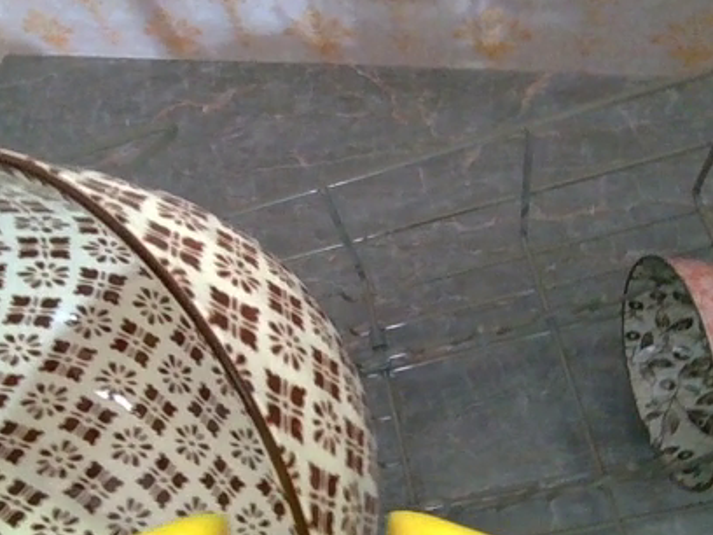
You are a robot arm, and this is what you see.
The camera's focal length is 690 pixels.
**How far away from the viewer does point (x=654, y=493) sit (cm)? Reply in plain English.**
The z-distance from the camera to point (x=654, y=493) is 41.8 centimeters.

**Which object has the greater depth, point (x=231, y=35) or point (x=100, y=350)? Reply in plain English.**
Comparing point (x=231, y=35) with point (x=100, y=350), the object at greater depth is point (x=231, y=35).

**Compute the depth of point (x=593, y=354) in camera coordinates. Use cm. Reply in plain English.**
Seen from the camera, point (x=593, y=354) lies at a depth of 46.0 centimeters.

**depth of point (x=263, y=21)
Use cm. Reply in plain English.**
Relative to the camera, point (x=263, y=21) sits at a depth of 58.4 centimeters.

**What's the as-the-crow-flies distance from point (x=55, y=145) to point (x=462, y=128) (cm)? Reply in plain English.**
The actual distance between point (x=55, y=145) and point (x=462, y=128) is close to 38.2 centimeters.

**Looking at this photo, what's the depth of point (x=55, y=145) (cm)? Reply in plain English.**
The z-distance from the camera to point (x=55, y=145) is 63.8 centimeters.

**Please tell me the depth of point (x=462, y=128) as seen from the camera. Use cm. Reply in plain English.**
Relative to the camera, point (x=462, y=128) sits at a depth of 55.5 centimeters.

